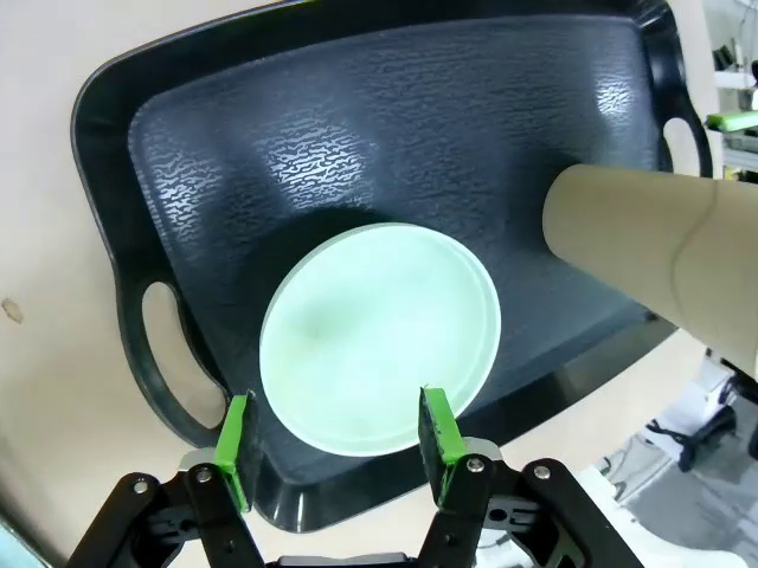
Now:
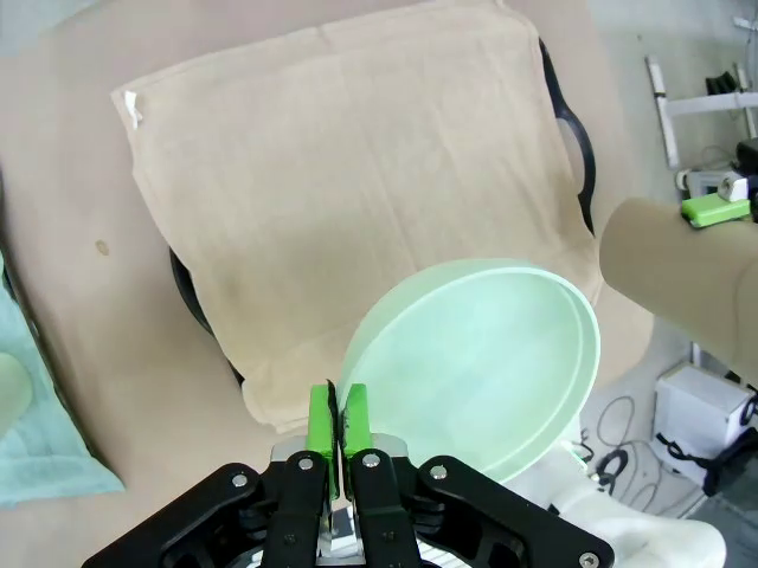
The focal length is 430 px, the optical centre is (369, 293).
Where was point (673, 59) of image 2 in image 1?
hidden
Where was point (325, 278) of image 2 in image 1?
hidden
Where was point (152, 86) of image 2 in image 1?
[80, 19]
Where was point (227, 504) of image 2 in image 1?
on the gripper
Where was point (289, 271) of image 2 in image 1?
hidden
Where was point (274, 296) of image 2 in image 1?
hidden
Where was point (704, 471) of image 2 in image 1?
[680, 447]
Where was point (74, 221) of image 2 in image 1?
out of view
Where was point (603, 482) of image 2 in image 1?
hidden
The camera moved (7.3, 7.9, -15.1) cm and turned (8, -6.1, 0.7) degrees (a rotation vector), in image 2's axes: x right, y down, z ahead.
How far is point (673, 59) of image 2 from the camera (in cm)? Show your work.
Same point in image 1: hidden, so can't triangulate
Estimated depth ≈ 136.2 cm
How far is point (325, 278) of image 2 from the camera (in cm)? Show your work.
Same point in image 1: hidden, so can't triangulate
Estimated depth ≈ 39.1 cm
